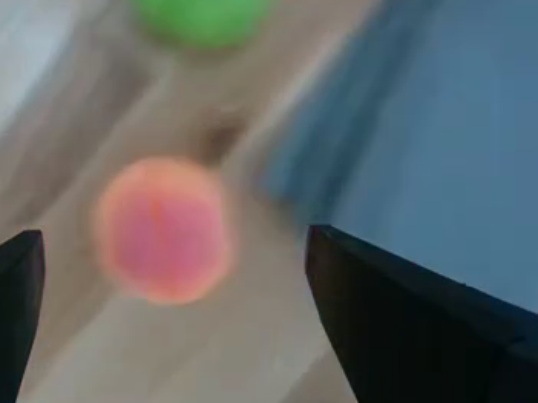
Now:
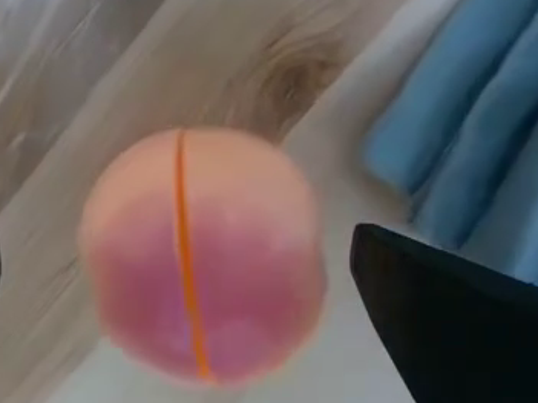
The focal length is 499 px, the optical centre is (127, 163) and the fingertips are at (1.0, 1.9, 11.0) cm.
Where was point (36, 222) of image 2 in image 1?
[64, 224]
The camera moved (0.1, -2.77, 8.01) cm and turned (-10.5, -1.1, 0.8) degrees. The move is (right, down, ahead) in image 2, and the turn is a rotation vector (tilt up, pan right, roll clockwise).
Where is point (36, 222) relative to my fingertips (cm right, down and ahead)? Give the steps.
In image 1: (64, 224)
Lens distortion: small
With the camera's turn undone = (64, 224) rotated by (10.5, 1.1, -0.8) degrees = (74, 133)
Shift in y = 133 − 222 = -89 px
Pixels from centre = 133 − 163 = -30 px
Depth = (focal length × move down − pixels from centre × move ahead) / shift = (499 × (-2.77) − (-30) × 8.01) / (-89) = (-1382.23 − (-240.3)) / (-89) = -1141.93 / (-89) = 12.8 cm
Right of the camera = (x − centre x) × depth / focal length = (36 − 127) × 12.8 / 499 = -2.3 cm
Down from the camera = (y − centre y) × depth / focal length = (222 − 163) × 12.8 / 499 = 1.5 cm
Offset = (right, down, depth) − fingertips = (-2.3, 1.5, 12.8) − (1.0, 1.9, 11.0) = (-3.3, -0.4, 1.8) cm
Between the fingers? no
